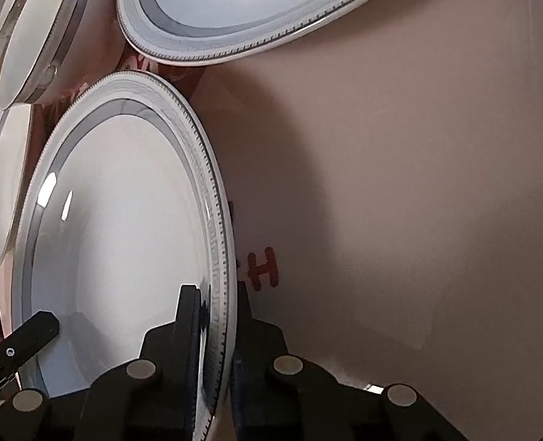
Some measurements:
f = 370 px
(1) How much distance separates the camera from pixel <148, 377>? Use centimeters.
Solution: The distance from the camera to pixel <148, 377> is 7.3 centimeters.
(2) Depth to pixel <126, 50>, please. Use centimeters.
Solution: Relative to the camera, pixel <126, 50> sits at a depth of 20.7 centimeters.
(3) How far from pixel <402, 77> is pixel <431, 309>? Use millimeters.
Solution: A straight line from pixel <431, 309> to pixel <402, 77> would be 75 millimeters long.
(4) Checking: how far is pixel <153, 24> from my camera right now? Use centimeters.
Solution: Pixel <153, 24> has a depth from the camera of 15.2 centimeters.
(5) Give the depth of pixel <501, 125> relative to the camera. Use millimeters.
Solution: Pixel <501, 125> is at a depth of 95 millimeters.
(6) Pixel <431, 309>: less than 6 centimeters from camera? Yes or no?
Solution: no
